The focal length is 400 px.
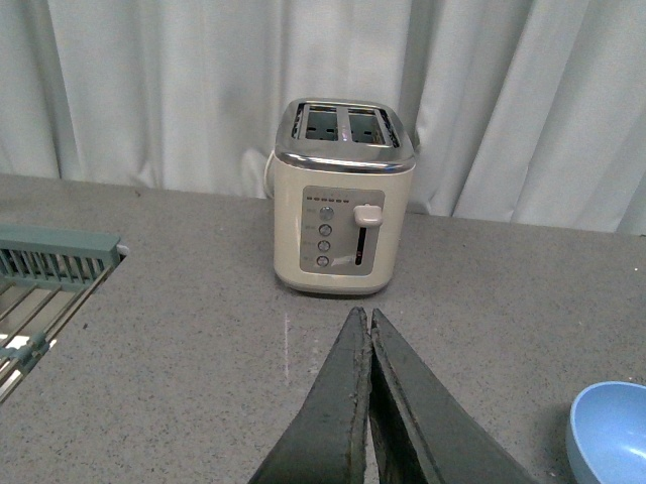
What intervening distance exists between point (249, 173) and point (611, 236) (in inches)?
25.16

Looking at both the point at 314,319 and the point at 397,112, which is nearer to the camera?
the point at 314,319

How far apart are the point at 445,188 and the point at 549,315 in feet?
0.878

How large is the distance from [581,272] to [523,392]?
28.7 cm

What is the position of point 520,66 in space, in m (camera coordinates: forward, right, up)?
(0.547, 0.271, 0.250)

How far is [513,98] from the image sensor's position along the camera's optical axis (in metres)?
0.572

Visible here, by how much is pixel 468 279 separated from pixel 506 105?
0.259 m

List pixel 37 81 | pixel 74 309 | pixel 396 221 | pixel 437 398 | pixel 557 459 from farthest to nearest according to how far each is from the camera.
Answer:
pixel 37 81, pixel 74 309, pixel 396 221, pixel 557 459, pixel 437 398

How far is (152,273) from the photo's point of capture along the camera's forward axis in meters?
0.526

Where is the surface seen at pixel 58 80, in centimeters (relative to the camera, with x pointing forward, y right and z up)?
(65.4, -43.4, 27.6)

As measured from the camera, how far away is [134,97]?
2.145 feet

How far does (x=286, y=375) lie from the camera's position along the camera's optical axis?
39.9 centimetres

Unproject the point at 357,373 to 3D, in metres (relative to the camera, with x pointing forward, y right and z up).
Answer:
(0.074, 0.006, -0.023)

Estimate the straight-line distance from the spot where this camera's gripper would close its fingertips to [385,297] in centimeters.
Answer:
41.9

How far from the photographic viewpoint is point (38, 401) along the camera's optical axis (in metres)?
0.360

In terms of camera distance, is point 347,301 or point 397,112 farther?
point 397,112

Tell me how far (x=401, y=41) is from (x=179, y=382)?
51.0cm

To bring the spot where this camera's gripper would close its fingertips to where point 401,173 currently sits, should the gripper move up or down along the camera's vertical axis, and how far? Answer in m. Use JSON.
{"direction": "up", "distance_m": 0.094}

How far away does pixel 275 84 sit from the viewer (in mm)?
618

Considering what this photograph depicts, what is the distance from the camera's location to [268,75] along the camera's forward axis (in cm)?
61.7

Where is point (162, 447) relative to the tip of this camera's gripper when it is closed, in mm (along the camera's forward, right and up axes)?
(228, -143, -146)

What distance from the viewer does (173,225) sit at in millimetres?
634

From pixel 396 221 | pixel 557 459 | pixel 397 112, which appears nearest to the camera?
pixel 557 459

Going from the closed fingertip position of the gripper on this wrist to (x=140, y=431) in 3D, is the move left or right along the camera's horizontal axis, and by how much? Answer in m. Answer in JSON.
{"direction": "left", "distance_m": 0.165}

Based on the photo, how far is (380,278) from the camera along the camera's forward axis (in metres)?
0.485

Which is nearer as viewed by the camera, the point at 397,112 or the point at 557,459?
the point at 557,459

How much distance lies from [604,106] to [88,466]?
75.2 cm
